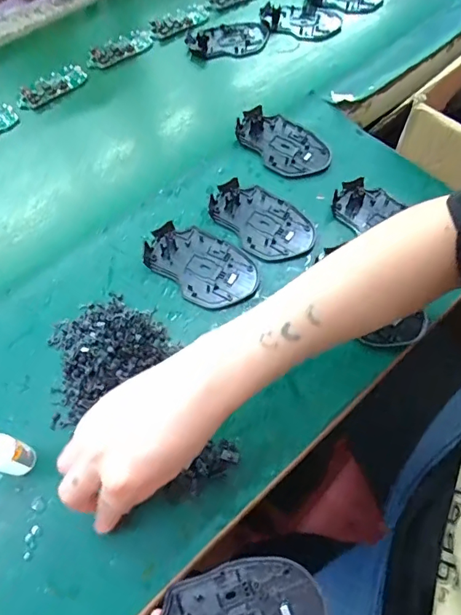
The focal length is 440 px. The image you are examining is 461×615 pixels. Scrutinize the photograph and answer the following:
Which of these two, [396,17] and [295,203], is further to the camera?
[396,17]

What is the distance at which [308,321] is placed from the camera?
0.978ft

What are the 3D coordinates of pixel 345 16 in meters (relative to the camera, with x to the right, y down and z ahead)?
(0.169, -0.427, 0.647)

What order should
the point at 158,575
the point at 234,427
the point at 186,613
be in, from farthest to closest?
1. the point at 234,427
2. the point at 158,575
3. the point at 186,613

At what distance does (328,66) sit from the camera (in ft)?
2.034

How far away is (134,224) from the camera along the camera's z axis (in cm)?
46.1

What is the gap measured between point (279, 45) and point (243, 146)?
8.49 inches

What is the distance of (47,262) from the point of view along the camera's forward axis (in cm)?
45.6

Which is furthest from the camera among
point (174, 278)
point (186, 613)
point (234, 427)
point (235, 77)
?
point (235, 77)

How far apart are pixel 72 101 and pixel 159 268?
1.050 feet

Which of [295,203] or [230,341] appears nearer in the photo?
[230,341]

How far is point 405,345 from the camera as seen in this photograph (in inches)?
15.39

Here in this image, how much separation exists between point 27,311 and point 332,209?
0.326 metres

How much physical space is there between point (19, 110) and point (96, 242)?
0.829ft

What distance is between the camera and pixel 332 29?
2.093 ft

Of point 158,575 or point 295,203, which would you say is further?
point 295,203

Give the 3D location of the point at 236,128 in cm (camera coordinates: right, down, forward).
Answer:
(0.8, -20.9, 51.7)

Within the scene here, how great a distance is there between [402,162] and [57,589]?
52.6 cm

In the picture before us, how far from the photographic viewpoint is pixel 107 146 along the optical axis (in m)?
0.533

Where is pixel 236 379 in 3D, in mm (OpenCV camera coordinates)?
(4, 47, 289)

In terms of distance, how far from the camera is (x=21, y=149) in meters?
0.537

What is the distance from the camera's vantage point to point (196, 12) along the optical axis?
25.82 inches

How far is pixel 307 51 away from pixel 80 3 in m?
0.373
